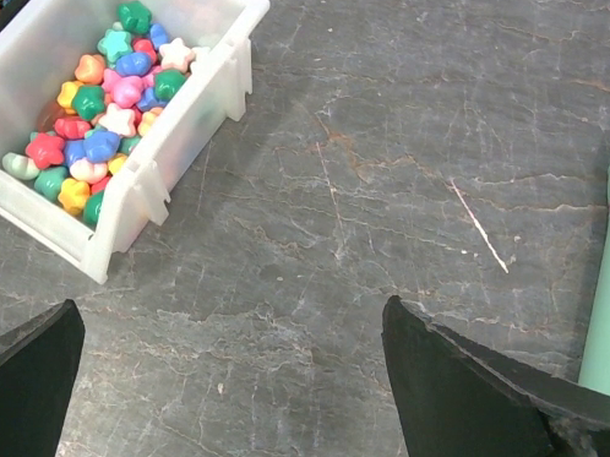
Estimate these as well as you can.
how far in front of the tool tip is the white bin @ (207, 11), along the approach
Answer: Looks like 237 millimeters.
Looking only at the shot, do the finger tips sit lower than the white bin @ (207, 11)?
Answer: Yes.
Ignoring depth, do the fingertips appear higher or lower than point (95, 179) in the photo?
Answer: In the photo, the fingertips appear lower than point (95, 179).
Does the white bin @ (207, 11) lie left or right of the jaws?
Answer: Left, as far as I can tell.
